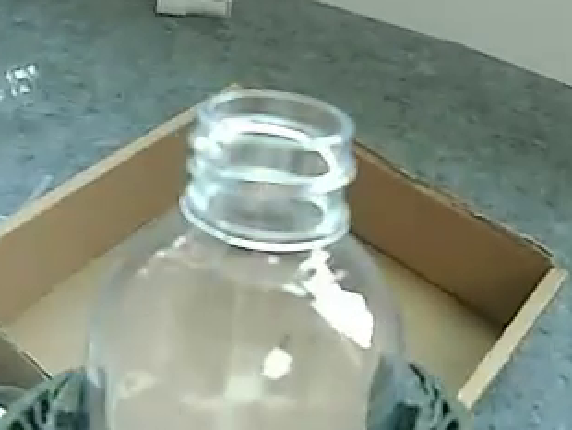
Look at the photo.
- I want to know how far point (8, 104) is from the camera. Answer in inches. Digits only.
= 15.1
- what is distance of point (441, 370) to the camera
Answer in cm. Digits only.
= 30.8
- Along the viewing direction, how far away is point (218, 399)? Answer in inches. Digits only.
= 4.0
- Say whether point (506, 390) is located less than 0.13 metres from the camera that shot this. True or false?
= False.
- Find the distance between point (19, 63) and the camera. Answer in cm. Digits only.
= 40.7
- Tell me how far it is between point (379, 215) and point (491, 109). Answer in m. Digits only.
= 0.134
